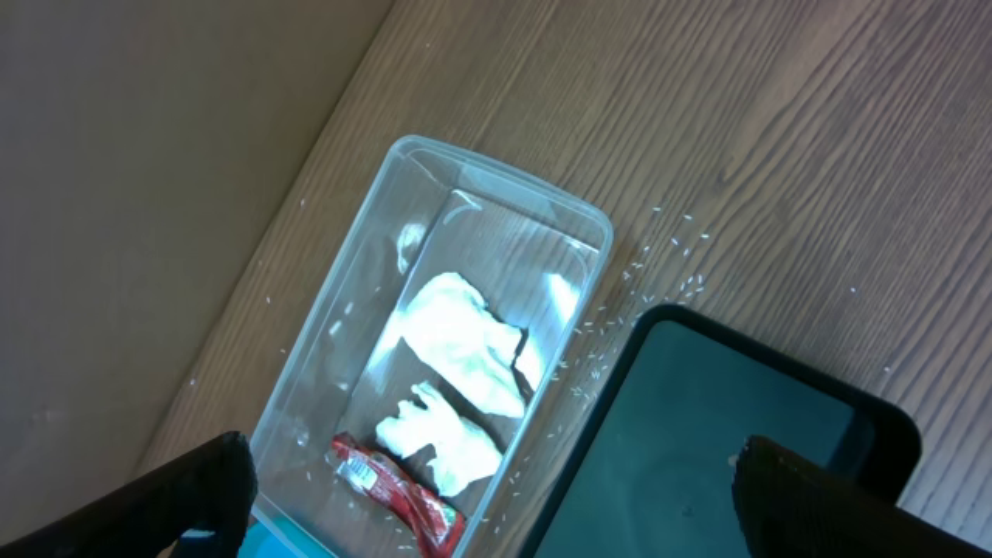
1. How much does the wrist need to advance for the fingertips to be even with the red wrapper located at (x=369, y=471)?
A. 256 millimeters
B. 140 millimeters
A. 256 millimeters
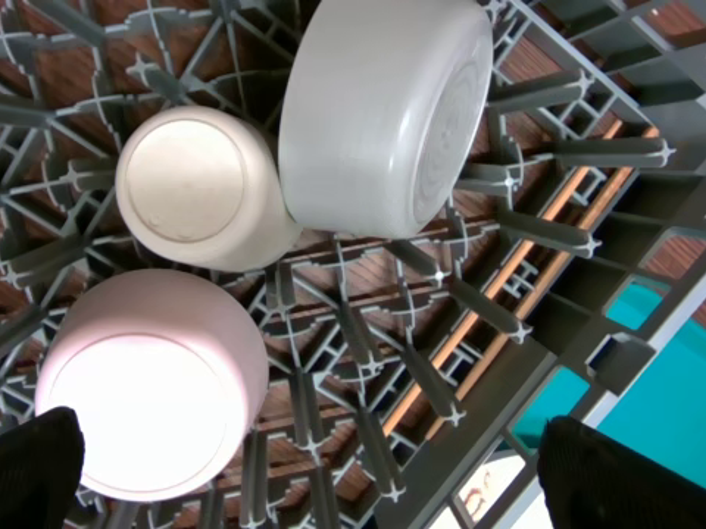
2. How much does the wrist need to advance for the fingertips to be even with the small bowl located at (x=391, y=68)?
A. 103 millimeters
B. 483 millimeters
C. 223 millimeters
A. 103 millimeters
